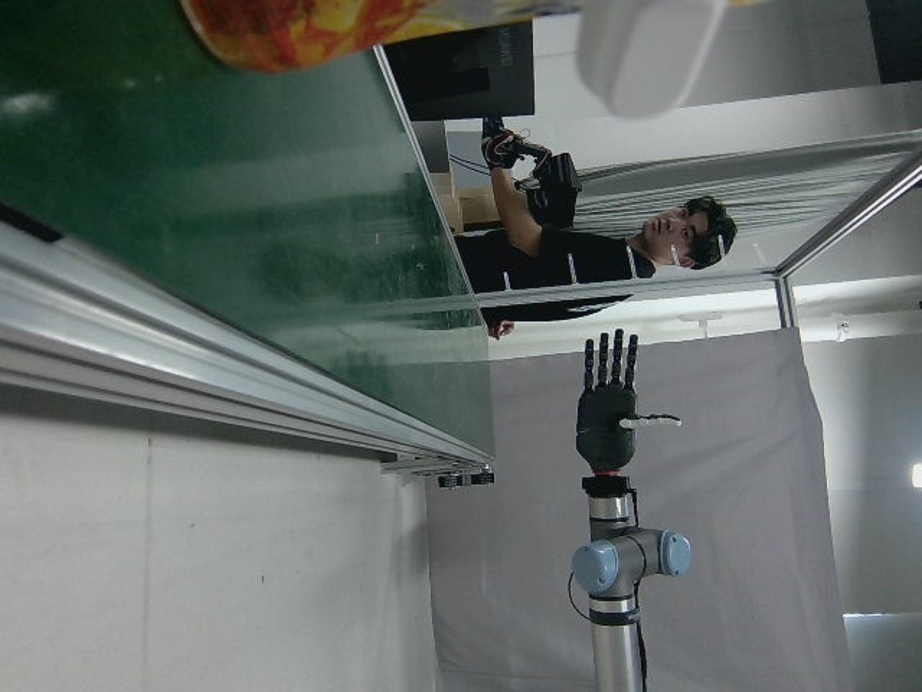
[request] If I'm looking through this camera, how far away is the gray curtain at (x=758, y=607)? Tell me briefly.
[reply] The depth is 150.6 cm.
